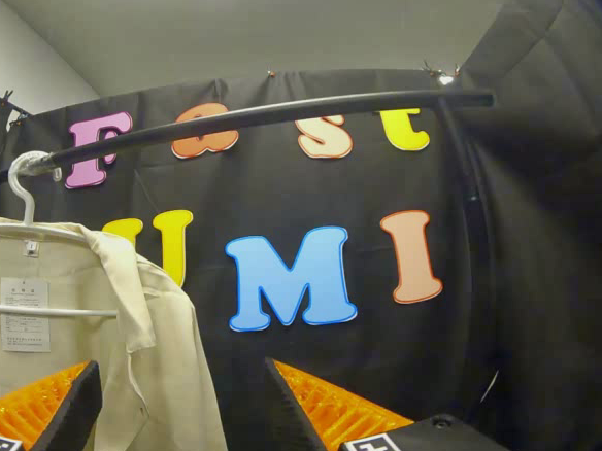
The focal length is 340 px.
The estimated depth of the spot at pixel (397, 305) from the camera is 87.8 centimeters.
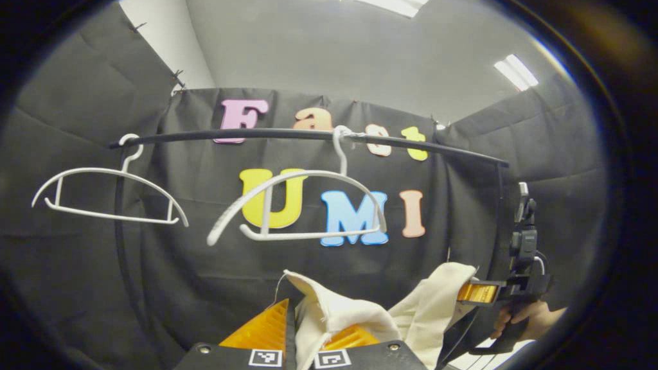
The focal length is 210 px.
The estimated depth of the cream shirt at (337, 314) from the camera is 9.3 centimeters.
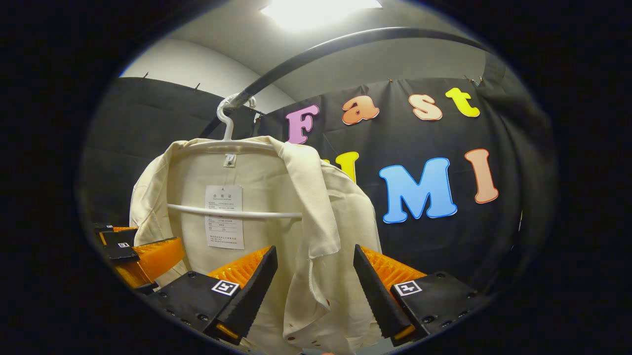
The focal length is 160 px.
The estimated depth of the cream shirt at (276, 197) from the camera is 19.3 centimeters.
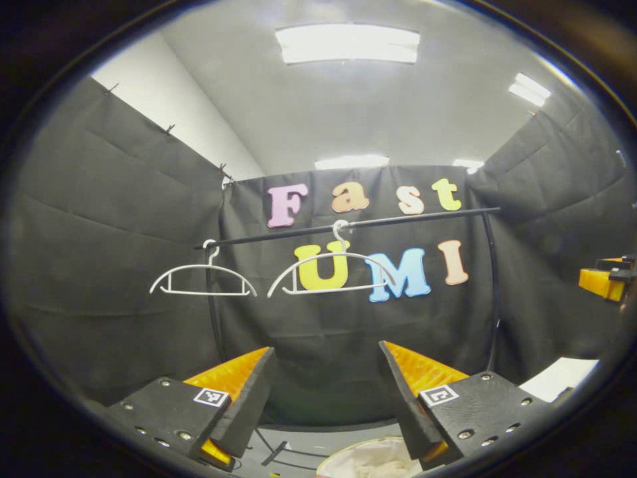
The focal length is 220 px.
The estimated depth of the black clothes rail at (395, 220) from the camera is 56.1 centimeters.
